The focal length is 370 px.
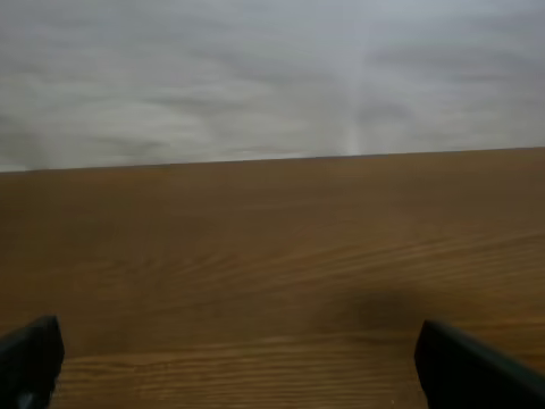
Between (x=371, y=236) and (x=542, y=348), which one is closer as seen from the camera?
(x=542, y=348)

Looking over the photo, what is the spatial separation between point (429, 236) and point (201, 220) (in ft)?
0.91

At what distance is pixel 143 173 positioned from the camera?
23.21 inches

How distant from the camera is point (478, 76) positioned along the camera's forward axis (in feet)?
2.13

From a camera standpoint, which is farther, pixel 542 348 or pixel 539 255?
pixel 539 255

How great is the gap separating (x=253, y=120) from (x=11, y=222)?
0.39 meters

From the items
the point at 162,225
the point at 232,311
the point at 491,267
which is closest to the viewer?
the point at 232,311

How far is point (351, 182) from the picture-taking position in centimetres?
58.3

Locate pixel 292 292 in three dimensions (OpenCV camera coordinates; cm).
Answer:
(1.8, 8.6, 36.1)

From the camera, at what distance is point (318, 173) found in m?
0.61

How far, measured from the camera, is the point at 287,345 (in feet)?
1.00

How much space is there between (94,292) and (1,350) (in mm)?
304

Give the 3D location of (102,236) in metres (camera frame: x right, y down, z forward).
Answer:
(-0.206, 0.039, 0.427)

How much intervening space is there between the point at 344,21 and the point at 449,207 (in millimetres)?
313

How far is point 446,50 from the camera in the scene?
618 millimetres

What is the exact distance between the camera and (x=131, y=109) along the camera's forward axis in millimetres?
572

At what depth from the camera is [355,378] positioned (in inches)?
11.13
